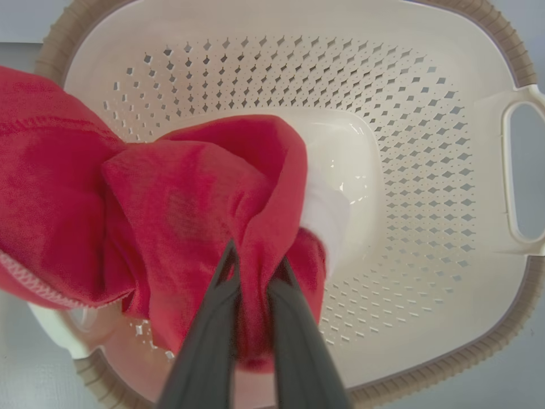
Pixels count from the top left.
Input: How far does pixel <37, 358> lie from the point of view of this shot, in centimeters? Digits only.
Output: 22.2
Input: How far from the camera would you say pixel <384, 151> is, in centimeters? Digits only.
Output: 24.4
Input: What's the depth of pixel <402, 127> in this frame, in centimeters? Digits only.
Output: 22.8
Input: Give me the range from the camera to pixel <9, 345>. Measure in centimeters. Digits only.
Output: 21.4
